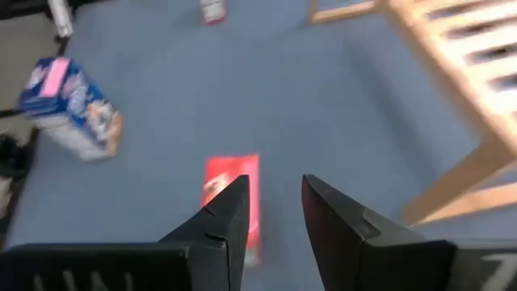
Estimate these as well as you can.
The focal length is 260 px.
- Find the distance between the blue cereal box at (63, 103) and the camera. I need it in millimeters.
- 283 mm
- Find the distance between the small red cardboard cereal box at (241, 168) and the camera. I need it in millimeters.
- 237 mm
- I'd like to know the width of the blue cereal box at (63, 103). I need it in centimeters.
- 8.4 cm
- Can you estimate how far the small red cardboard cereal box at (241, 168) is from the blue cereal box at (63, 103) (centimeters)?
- 21.3 cm
